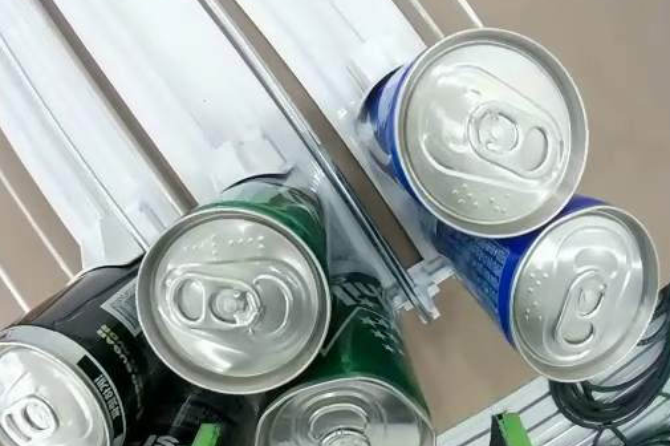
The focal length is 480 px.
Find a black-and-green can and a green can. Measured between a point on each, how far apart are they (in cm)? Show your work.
Black-and-green can: at (346, 437), depth ≈ 13.0 cm
Green can: at (231, 288), depth ≈ 11.9 cm
Difference in the image plane ≈ 5.2 cm
Depth difference = 13.0 - 11.9 = 1.1 cm
Total distance = √(difference in the image plane² + depth difference²) = √(5.2² + 1.1²) = 5.3 cm
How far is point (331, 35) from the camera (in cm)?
21.8
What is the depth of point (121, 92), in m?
0.23
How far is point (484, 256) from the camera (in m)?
0.13
